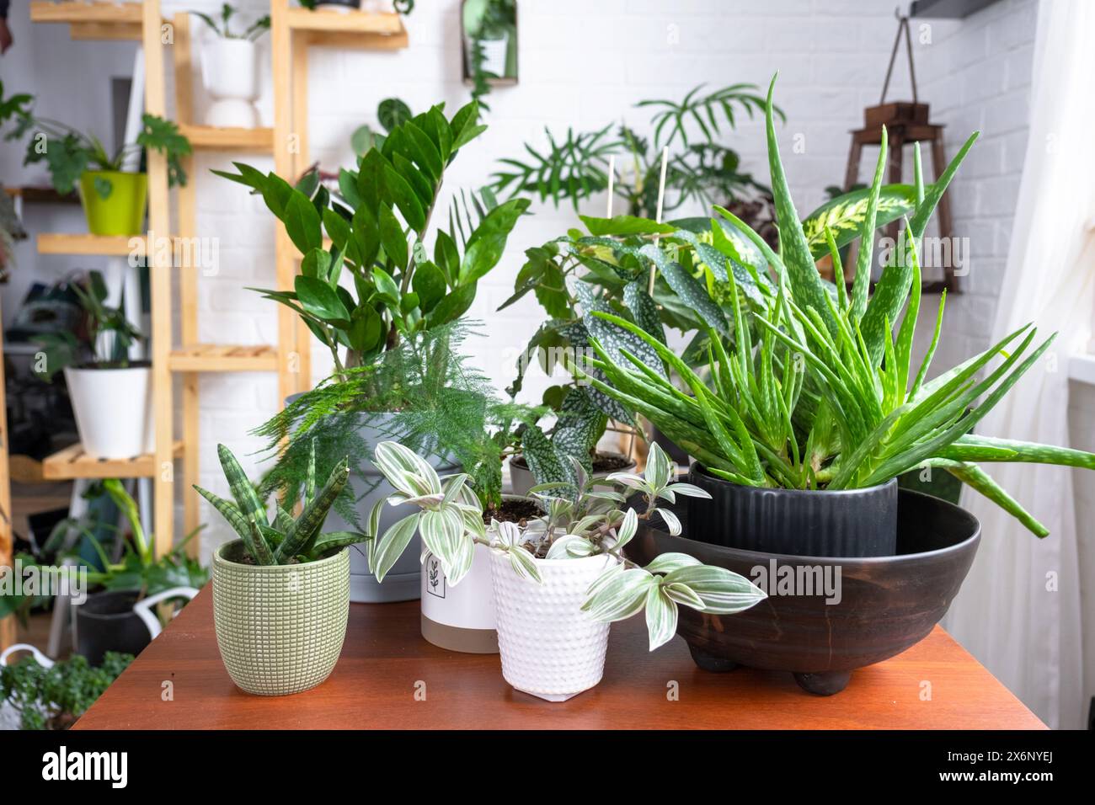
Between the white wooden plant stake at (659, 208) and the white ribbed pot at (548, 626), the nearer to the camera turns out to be the white ribbed pot.
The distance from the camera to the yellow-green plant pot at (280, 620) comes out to 107.4 cm.
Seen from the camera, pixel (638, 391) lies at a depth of 111.2 cm.
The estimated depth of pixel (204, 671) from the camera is 114.6 cm.
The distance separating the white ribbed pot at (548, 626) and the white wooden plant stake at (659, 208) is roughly 46.1 cm.
